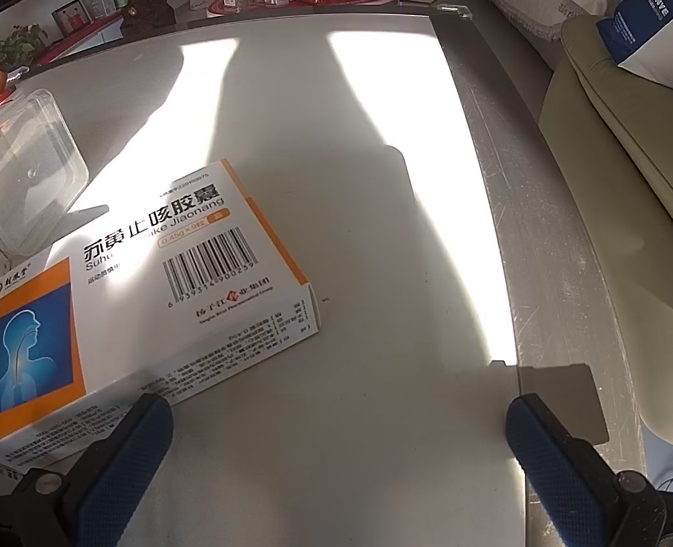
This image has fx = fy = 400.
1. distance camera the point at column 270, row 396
0.124 m.
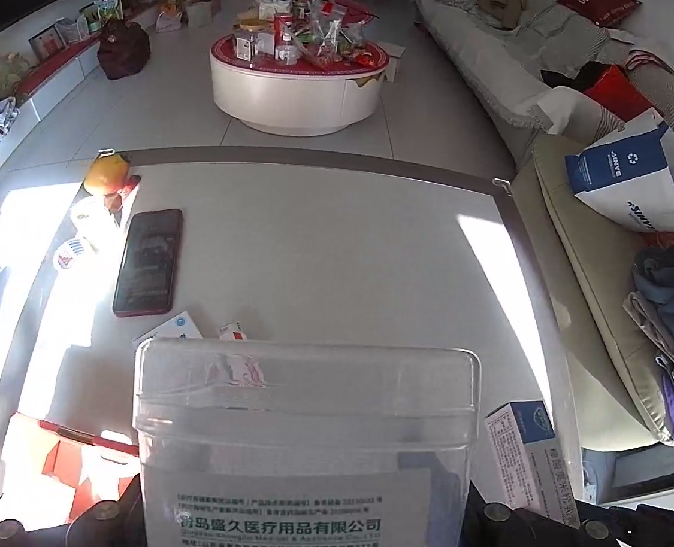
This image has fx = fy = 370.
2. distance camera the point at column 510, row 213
0.599 m.
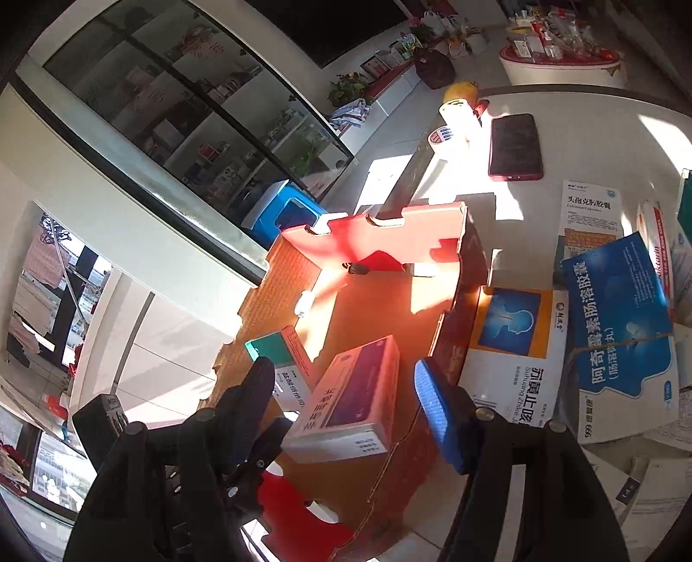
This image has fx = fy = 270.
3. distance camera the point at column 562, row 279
0.167 m.
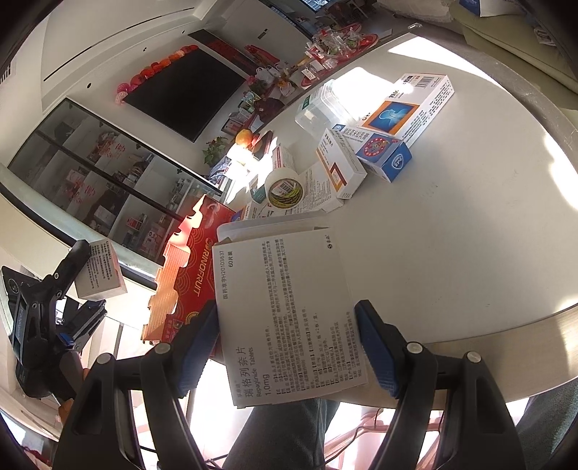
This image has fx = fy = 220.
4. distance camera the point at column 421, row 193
0.178 m.
